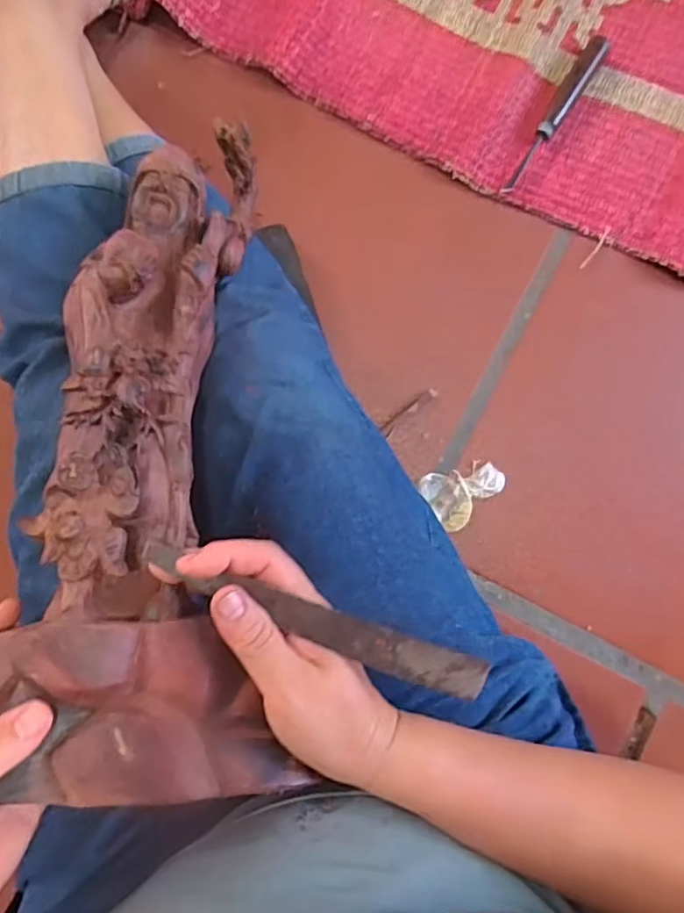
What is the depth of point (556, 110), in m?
0.578
